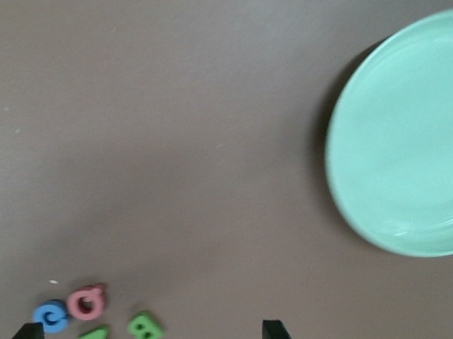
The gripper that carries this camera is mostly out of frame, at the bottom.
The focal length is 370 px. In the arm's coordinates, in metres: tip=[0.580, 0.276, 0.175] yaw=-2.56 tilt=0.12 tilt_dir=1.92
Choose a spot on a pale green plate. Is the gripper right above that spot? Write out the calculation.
Pale green plate: pixel (404, 145)
Going straight down, the gripper lands at: (169, 214)
Offset right in the picture ≈ 0.203 m
Offset up in the picture ≈ 0.061 m
Picture right, in the arm's axes = (cos(yaw), sin(yaw)) = (cos(-2.56), sin(-2.56)) = (-0.836, -0.549)
Picture up, in the arm's axes = (-sin(yaw), cos(yaw)) = (0.549, -0.836)
Move = offset right × picture right + offset up × picture up = 0.203 × (-0.836, -0.549) + 0.061 × (0.549, -0.836) = (-0.136, -0.162) m
New position = tip + move = (0.580, 0.276) + (-0.136, -0.162) = (0.444, 0.114) m
Length of the move = √((-0.136)² + (-0.162)²) = 0.212 m
Lined up (within 0.02 m)? 0.212 ≥ 0.02, so no
